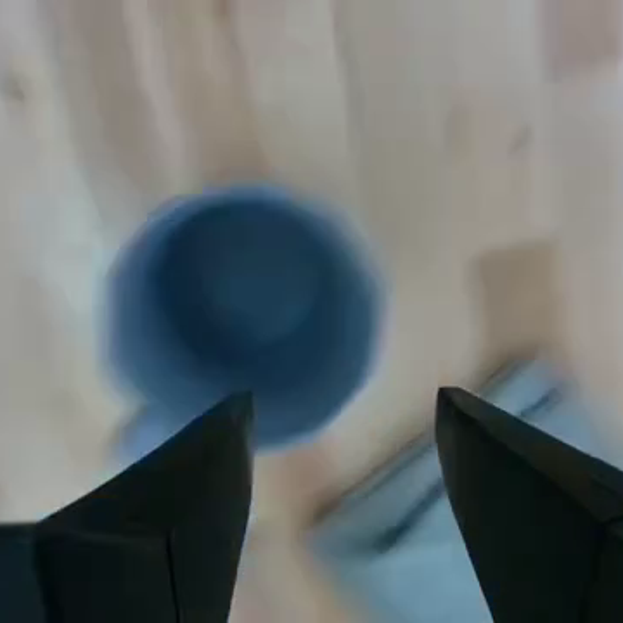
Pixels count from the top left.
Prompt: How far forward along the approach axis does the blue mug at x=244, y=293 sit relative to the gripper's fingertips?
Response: 5.6 inches

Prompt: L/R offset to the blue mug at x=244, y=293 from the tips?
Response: left: 1.2 inches

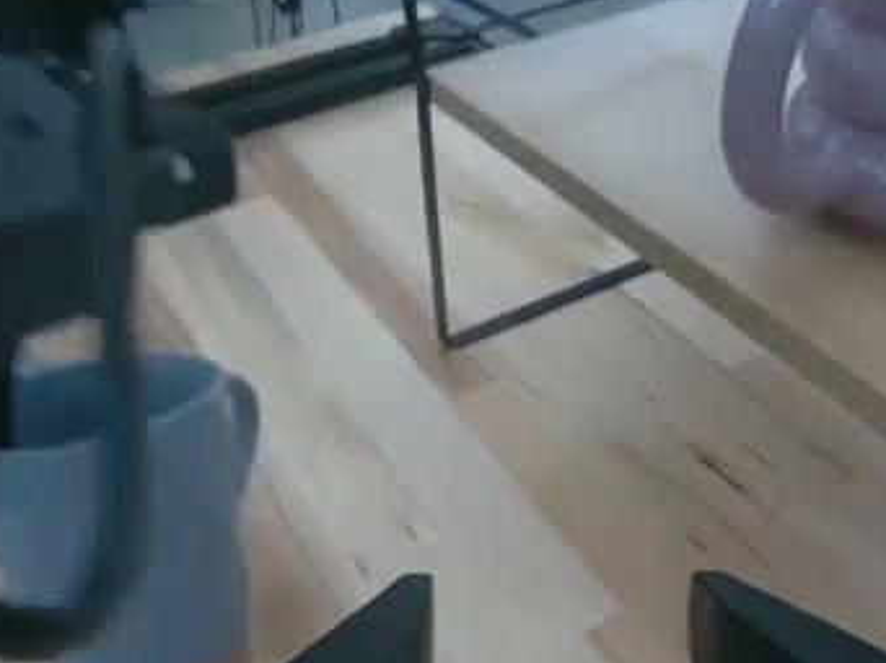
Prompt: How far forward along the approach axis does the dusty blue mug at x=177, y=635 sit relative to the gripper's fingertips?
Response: 6.4 inches

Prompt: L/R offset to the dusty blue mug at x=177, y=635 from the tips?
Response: left: 4.7 inches

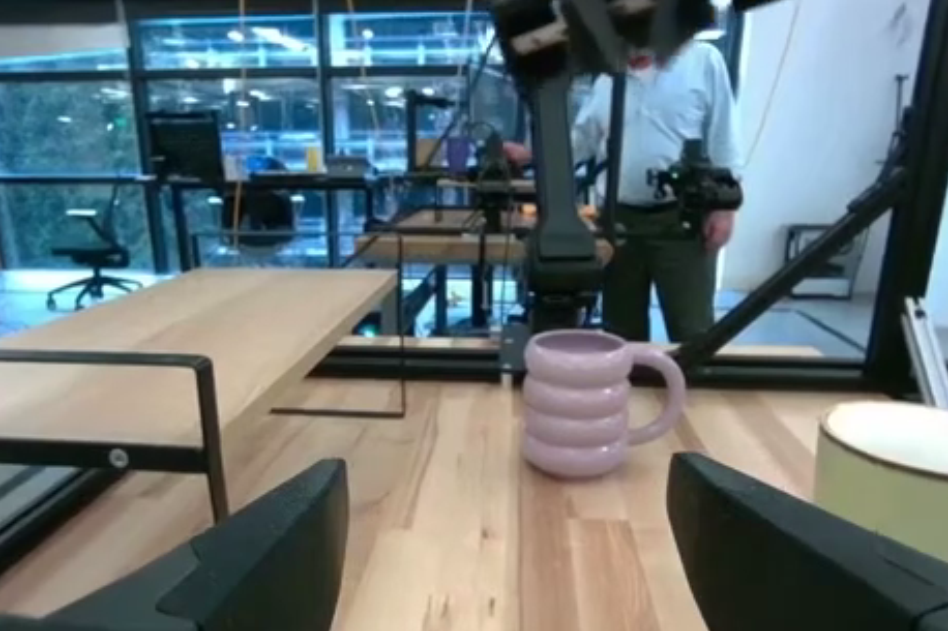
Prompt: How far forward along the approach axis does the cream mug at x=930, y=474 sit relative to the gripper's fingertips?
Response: 6.6 inches

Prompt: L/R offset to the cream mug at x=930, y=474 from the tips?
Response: right: 8.1 inches

